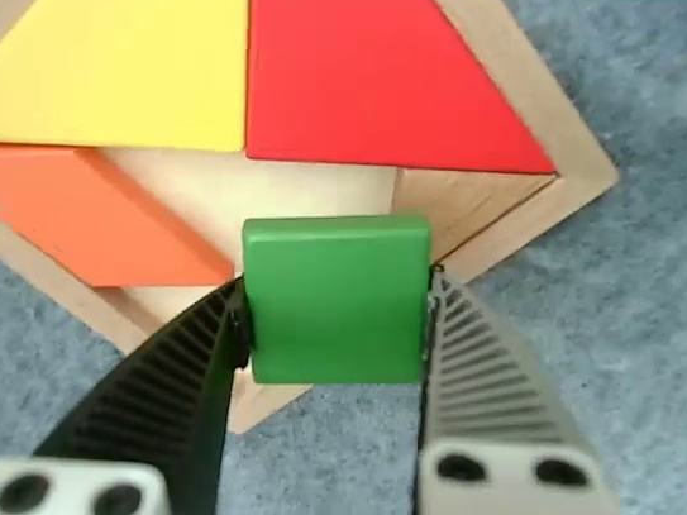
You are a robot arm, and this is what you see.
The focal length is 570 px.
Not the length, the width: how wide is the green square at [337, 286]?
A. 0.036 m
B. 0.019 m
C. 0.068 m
A
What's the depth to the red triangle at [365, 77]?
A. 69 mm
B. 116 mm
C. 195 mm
B
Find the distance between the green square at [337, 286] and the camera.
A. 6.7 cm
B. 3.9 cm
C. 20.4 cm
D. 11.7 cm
D
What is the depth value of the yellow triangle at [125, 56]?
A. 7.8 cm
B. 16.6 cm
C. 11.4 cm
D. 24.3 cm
C
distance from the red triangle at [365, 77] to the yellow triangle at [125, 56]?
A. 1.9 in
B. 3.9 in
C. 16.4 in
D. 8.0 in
A
